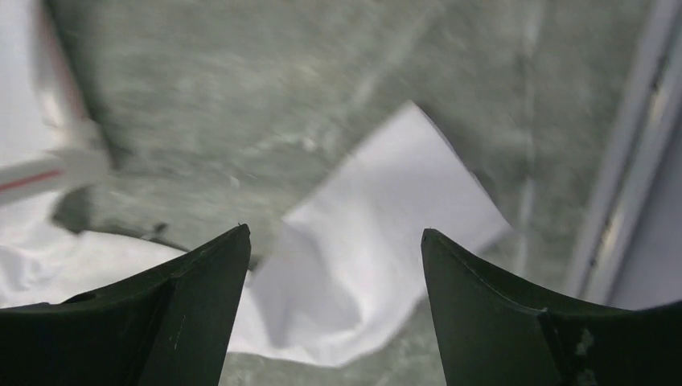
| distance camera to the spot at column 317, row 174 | 26.7 centimeters |
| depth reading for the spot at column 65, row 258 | 34.6 centimeters |
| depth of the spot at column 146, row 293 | 7.6 centimeters |
